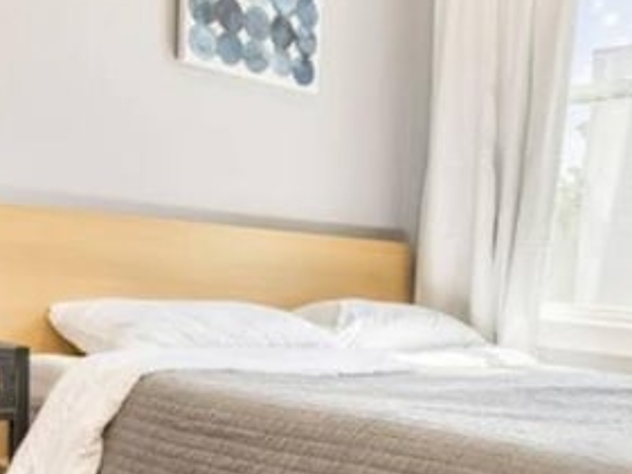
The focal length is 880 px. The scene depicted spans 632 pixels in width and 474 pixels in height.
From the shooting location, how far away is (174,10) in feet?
9.03

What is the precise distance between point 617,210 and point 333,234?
3.28 feet

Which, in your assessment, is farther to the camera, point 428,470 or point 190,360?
point 190,360

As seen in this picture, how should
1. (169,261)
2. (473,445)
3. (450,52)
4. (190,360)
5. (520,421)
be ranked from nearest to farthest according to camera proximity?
(473,445), (520,421), (190,360), (169,261), (450,52)

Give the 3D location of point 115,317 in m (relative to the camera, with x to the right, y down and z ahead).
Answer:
(-0.50, 0.21, 2.27)

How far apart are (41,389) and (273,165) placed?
1169 mm

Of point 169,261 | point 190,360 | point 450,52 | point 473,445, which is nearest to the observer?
point 473,445

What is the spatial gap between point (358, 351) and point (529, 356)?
2.42 ft

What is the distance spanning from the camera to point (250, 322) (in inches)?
94.3

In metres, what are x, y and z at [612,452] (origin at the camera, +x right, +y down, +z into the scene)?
(0.40, 0.29, 1.14)

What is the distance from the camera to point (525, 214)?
9.56 ft

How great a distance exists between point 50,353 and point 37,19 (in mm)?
905

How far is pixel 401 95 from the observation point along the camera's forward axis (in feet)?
11.2

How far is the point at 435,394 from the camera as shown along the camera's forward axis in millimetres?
1725

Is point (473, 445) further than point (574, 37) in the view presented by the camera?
No

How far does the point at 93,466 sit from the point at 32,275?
2.52ft

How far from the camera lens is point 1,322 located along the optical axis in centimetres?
234

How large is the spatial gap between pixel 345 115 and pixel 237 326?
1145 millimetres

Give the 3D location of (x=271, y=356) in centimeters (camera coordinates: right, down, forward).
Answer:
(-10, 29, 211)

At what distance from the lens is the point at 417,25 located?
3.47 m

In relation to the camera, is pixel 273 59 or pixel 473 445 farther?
pixel 273 59

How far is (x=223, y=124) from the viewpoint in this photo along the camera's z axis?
288 centimetres

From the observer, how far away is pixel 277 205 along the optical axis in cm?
303
